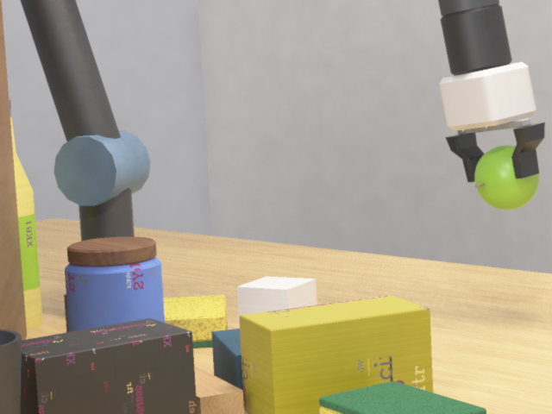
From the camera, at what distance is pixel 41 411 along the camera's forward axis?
0.92m

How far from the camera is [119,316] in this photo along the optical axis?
1198mm

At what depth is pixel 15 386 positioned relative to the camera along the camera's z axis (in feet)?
2.69

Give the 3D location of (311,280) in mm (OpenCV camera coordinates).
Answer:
(33, 69, 1298)

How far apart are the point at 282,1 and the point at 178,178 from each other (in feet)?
2.48

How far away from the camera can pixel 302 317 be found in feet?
3.38

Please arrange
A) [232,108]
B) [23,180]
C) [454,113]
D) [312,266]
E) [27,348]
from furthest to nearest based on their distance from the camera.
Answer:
[232,108] → [312,266] → [23,180] → [454,113] → [27,348]

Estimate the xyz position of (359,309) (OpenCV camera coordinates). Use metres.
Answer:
(0.063, 0.077, 1.049)

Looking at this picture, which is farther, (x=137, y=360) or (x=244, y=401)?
(x=244, y=401)

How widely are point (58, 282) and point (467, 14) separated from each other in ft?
2.14

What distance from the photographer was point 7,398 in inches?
31.99

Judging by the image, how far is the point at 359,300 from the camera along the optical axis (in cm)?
108.2

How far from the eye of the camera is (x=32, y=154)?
14.484ft

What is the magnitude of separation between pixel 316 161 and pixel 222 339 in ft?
10.46

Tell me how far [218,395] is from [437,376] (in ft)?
0.68

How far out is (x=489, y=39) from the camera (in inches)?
50.10

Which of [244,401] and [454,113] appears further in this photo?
[454,113]
